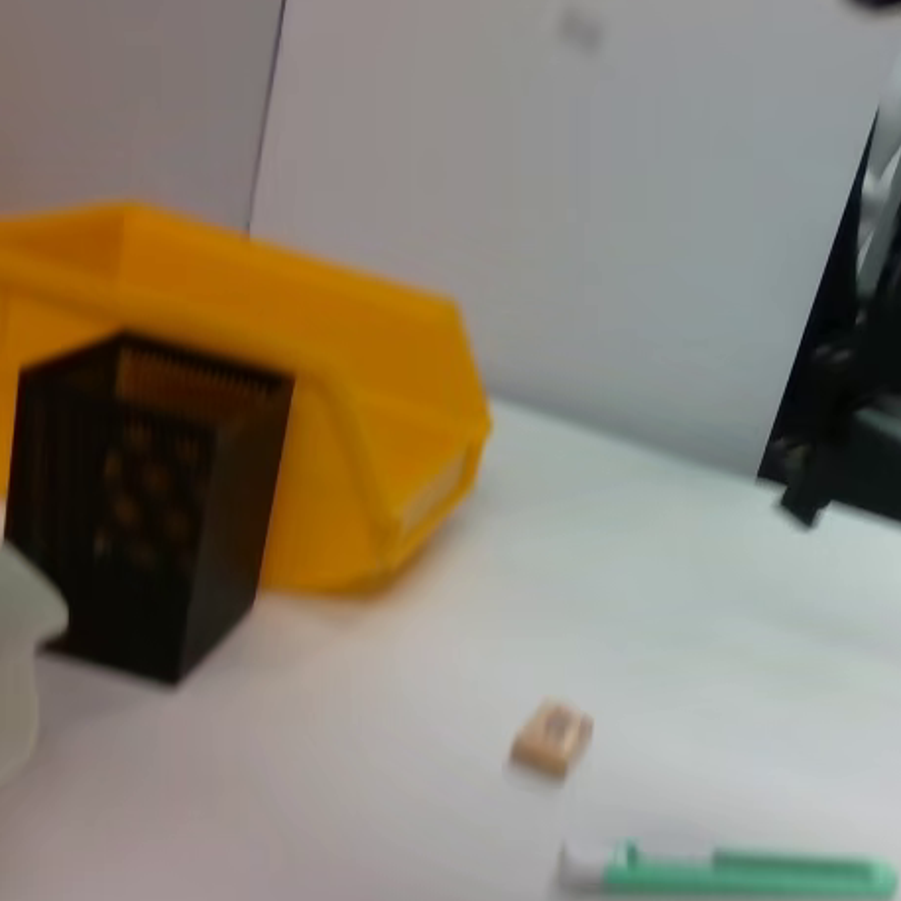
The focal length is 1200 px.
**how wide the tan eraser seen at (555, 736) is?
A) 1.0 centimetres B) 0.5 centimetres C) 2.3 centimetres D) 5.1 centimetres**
C)

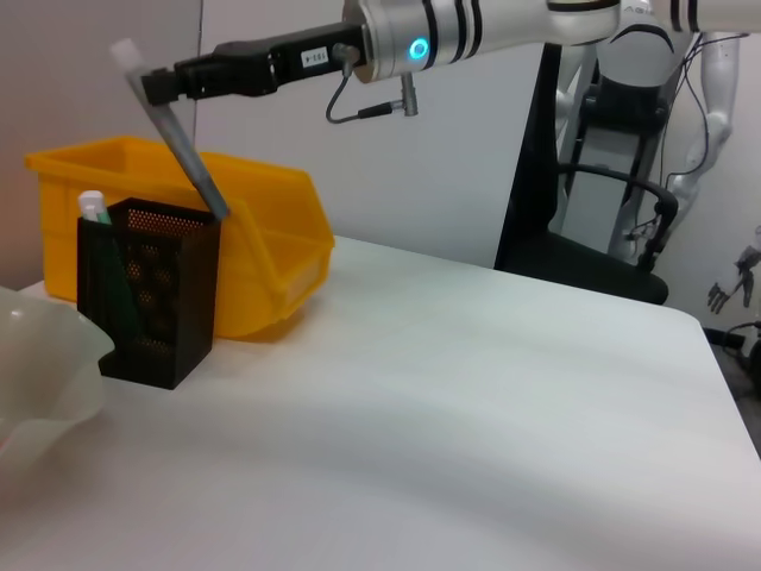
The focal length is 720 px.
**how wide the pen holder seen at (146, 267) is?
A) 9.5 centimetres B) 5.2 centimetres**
A)

